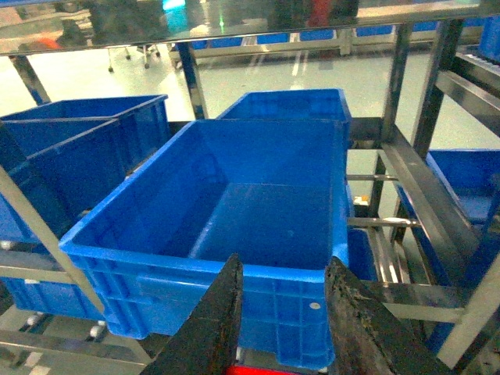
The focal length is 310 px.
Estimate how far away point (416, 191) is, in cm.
72.4
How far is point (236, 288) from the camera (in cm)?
8.5
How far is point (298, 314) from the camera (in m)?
0.318
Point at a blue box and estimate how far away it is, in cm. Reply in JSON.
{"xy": [254, 189], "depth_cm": 73.5}
